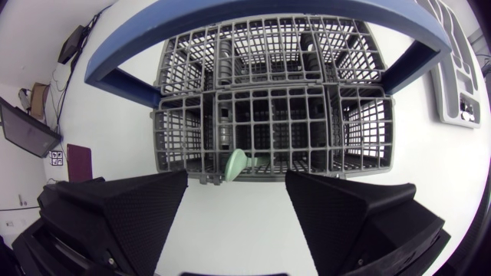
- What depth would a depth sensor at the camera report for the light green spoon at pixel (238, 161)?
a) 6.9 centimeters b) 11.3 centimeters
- b
